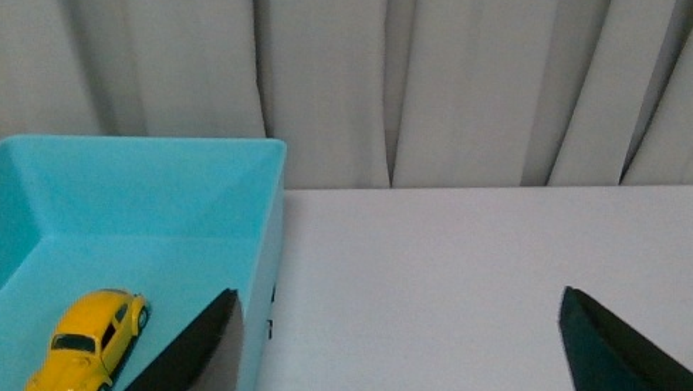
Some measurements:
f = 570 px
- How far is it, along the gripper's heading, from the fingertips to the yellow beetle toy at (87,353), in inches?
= 6.8
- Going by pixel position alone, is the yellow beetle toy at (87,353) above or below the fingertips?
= below
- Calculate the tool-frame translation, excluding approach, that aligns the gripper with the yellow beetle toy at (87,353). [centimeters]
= 16.8 to the left, then 20.7 down
